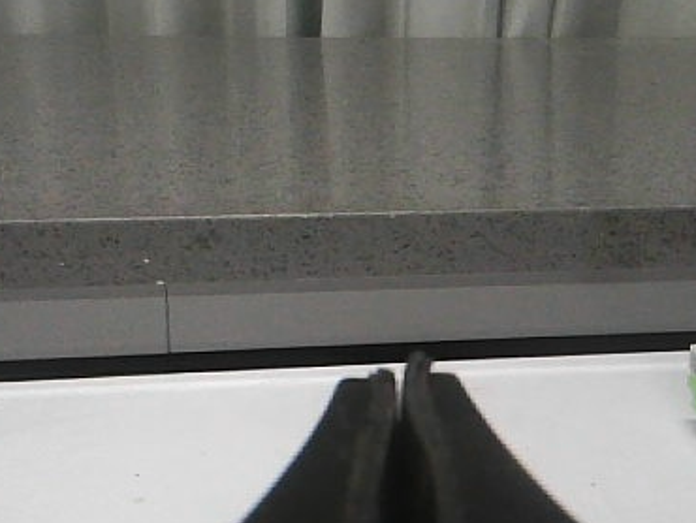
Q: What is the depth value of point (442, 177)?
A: 56.9 cm
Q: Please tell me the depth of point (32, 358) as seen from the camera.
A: 54.3 cm
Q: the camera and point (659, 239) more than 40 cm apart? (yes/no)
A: Yes
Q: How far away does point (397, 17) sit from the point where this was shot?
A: 110.1 cm
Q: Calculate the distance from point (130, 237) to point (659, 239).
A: 29.6 cm
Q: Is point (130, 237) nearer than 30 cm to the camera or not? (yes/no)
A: No
